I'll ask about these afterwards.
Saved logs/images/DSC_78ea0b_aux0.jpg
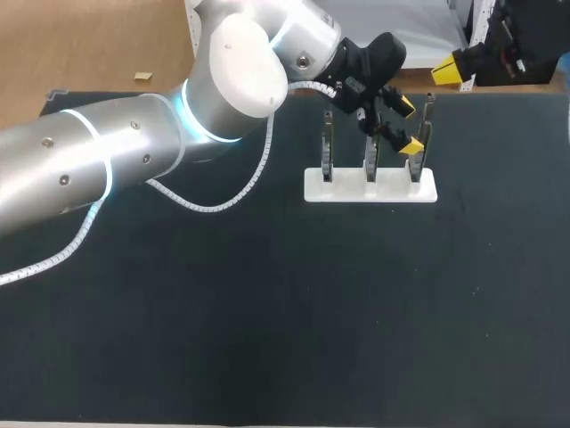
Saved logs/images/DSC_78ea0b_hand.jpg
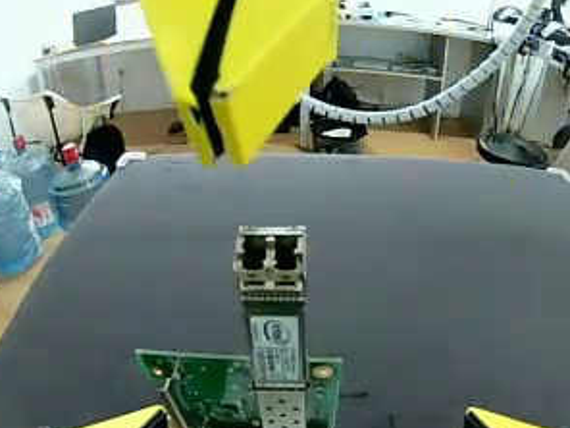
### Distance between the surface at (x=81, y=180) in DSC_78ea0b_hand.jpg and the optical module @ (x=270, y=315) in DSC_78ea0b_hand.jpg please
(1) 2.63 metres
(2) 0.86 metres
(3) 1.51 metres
3

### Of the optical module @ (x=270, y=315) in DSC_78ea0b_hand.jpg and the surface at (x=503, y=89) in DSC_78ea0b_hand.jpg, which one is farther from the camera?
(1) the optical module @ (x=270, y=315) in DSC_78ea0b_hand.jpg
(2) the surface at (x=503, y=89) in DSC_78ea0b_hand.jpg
2

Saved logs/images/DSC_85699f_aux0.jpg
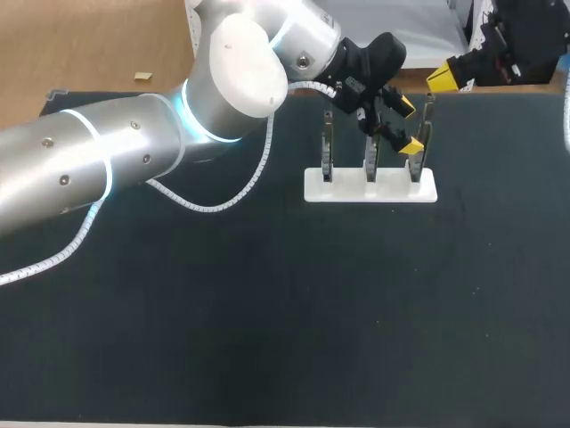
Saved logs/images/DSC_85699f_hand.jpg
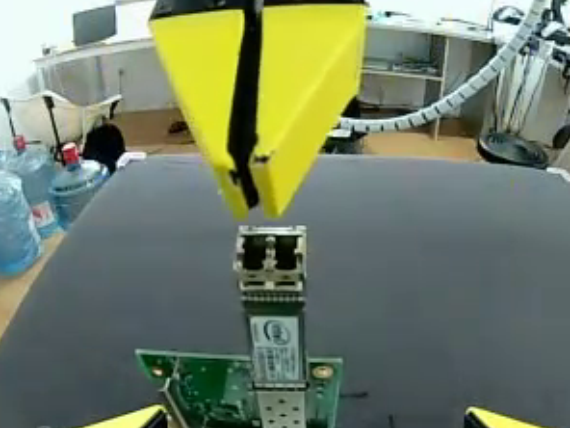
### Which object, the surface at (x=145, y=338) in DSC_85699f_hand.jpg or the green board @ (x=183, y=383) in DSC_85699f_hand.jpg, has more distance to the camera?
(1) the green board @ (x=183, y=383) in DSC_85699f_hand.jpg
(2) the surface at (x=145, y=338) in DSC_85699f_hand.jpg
2

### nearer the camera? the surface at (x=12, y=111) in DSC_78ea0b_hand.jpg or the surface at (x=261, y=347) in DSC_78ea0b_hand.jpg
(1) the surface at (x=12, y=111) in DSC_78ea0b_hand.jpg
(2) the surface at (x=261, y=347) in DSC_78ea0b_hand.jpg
2

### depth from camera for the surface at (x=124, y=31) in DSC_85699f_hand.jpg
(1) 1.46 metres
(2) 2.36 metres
2

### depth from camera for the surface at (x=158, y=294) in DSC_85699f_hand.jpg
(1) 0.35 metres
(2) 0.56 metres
1

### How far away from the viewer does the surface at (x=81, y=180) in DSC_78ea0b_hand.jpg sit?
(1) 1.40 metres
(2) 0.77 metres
1

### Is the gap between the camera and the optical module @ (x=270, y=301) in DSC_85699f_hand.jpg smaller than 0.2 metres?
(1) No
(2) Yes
2

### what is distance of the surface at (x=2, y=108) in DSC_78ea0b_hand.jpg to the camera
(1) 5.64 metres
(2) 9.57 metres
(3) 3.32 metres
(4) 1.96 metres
4

